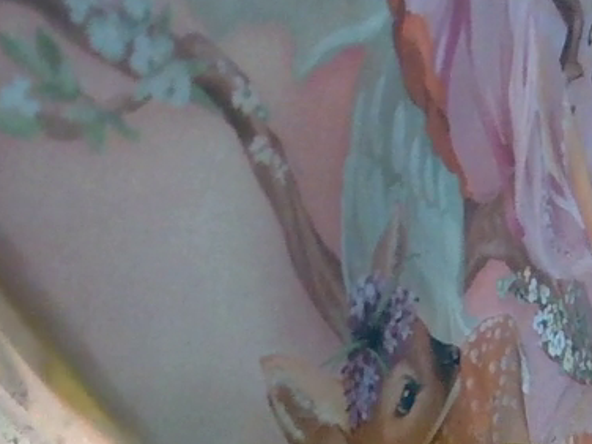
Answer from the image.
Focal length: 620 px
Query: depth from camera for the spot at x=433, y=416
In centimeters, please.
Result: Roughly 8.0 cm.
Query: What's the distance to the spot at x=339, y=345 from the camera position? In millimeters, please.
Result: About 68 mm.
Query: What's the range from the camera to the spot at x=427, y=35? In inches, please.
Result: 3.0 in from the camera.
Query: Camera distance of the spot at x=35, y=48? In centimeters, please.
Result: Depth: 4.8 cm.
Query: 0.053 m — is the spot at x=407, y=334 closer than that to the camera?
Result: No
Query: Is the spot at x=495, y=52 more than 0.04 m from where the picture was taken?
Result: Yes
